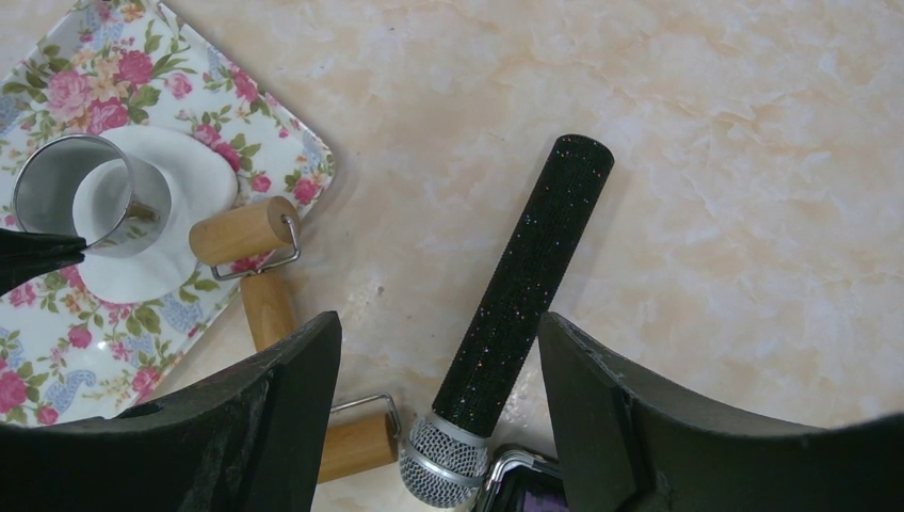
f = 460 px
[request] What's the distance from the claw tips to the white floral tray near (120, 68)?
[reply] 0.320 metres
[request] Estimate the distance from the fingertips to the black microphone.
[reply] 0.131 metres
